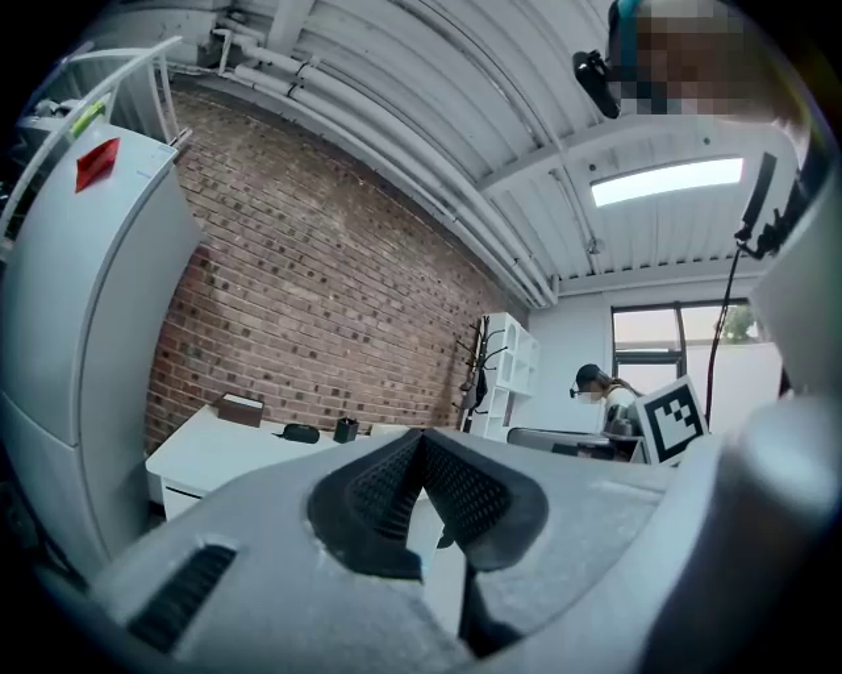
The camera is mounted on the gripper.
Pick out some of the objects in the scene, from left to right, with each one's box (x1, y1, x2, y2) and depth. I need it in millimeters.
- black pouch: [276, 424, 320, 444], 733 mm
- white metal rack: [470, 313, 539, 441], 1721 mm
- white cube shelf: [470, 415, 509, 442], 1500 mm
- white cube shelf: [485, 313, 539, 395], 1751 mm

